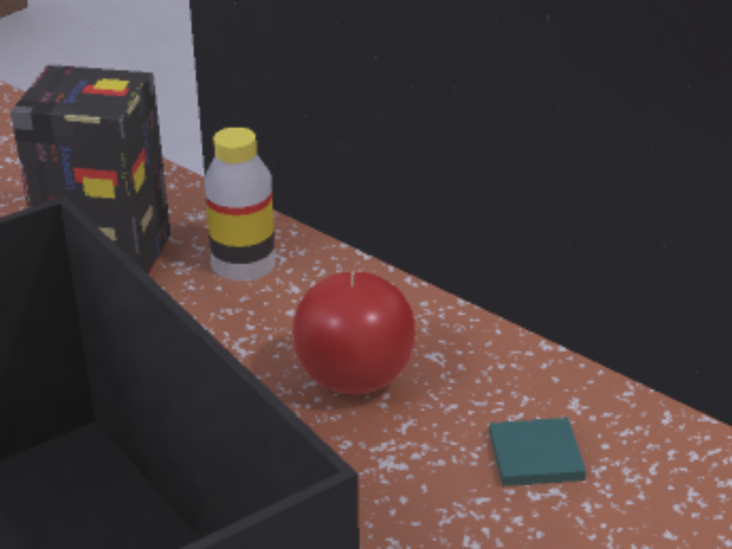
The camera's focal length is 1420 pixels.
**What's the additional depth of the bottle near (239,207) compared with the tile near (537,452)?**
0.139 m

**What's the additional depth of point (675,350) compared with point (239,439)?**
0.540 m

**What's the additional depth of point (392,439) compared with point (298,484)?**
0.232 m

